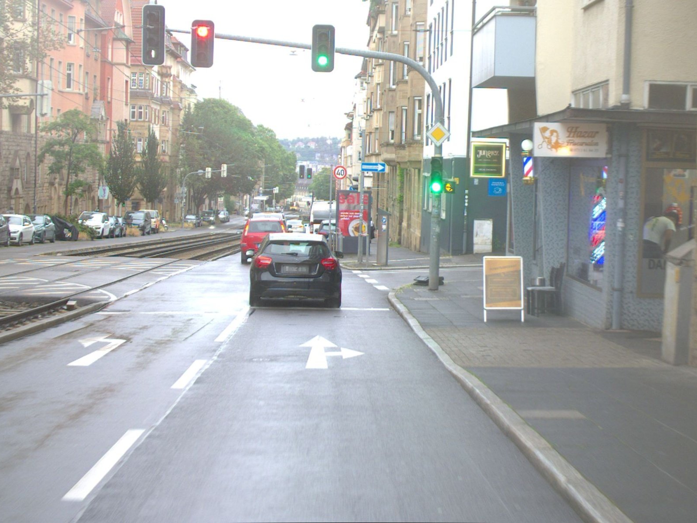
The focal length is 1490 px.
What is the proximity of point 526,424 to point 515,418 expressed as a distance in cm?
29

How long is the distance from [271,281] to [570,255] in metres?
5.64

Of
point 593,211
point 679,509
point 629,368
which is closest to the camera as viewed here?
point 679,509

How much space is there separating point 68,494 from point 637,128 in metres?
14.2

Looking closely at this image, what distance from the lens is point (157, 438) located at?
444 inches

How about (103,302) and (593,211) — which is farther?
(103,302)

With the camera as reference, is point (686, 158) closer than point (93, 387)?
No

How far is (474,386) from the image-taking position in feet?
49.0

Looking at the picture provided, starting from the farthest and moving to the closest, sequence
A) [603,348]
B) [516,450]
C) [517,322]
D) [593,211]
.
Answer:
[593,211] → [517,322] → [603,348] → [516,450]

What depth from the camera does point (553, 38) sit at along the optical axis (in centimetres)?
2556

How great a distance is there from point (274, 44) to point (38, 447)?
23425mm

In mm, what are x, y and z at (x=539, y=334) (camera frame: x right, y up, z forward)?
(2788, -1051, 21786)

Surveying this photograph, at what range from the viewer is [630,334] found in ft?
70.6

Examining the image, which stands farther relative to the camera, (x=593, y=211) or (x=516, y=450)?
(x=593, y=211)

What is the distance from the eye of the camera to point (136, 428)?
11853 millimetres

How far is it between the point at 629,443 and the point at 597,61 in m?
14.7

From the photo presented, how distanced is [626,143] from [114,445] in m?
12.6

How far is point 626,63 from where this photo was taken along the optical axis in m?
21.7

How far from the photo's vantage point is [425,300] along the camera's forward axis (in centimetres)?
2979

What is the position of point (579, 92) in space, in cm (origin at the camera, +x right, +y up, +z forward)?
(396, 288, 2559)

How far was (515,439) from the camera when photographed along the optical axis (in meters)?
11.2

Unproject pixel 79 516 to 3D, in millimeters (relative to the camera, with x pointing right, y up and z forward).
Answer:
(-1454, -1372, 8089)

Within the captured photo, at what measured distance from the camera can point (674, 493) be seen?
27.9 ft
